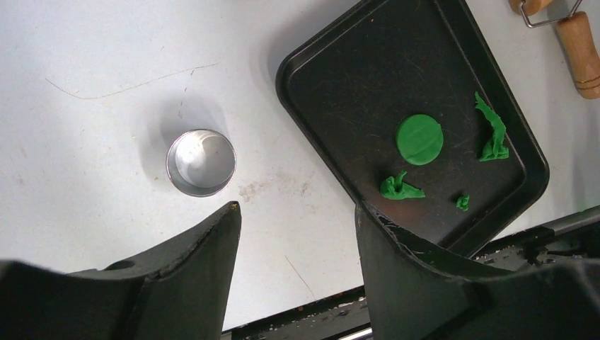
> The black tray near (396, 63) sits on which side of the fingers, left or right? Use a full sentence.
For alignment with the black tray, the direction of travel is right.
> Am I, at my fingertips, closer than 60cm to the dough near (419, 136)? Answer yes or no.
yes
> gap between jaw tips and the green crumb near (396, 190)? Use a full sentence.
The green crumb near (396, 190) sits 26cm from the gripper's fingertips.
